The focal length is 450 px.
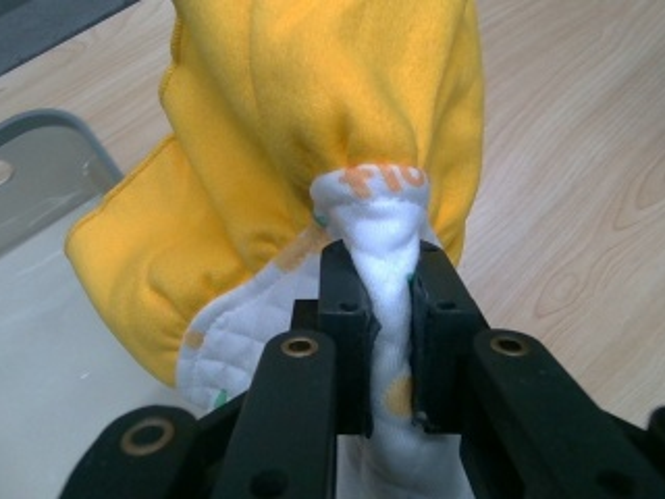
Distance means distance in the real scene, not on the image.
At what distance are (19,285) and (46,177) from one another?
0.082 meters

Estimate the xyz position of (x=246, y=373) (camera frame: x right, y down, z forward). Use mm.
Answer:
(-27, 38, 139)

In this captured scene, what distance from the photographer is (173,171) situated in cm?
17.0

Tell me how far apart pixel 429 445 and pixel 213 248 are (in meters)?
0.099

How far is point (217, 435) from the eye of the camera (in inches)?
2.64

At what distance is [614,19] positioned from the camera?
0.423 meters

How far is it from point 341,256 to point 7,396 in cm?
30.9

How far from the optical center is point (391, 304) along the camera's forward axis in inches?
3.37

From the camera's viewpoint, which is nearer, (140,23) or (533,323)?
(533,323)

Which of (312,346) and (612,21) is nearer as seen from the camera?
(312,346)

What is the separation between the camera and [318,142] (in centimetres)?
8.5

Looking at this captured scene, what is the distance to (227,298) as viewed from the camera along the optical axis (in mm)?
139

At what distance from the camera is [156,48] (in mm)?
421

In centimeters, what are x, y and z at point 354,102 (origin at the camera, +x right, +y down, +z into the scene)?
(0.4, -2.7, 8.3)

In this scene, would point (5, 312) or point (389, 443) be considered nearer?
point (389, 443)

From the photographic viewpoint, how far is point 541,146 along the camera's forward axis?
0.367 meters

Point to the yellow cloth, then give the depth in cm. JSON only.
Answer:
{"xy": [308, 125], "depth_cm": 8.4}

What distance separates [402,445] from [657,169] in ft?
1.251
